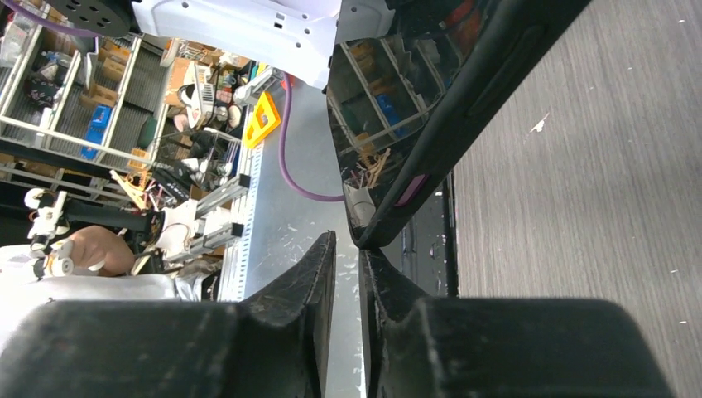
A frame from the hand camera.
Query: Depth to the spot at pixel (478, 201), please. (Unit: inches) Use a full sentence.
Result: Relative to the camera, the spot at pixel (478, 201) sits at a depth of 15.2 inches.
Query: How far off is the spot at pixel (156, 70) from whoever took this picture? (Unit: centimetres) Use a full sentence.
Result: The spot at pixel (156, 70) appears at a camera distance of 376.8 centimetres.
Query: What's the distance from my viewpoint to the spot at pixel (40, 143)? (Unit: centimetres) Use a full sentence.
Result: Measured from the camera, the spot at pixel (40, 143) is 314.1 centimetres away.
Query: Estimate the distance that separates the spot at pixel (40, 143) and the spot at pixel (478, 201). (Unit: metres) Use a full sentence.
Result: Measured in 3D, the distance from the spot at pixel (40, 143) to the spot at pixel (478, 201) is 4.039 metres.
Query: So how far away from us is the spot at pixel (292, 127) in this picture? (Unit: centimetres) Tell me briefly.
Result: The spot at pixel (292, 127) sits 74.5 centimetres from the camera.
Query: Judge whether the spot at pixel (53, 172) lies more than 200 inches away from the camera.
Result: No.
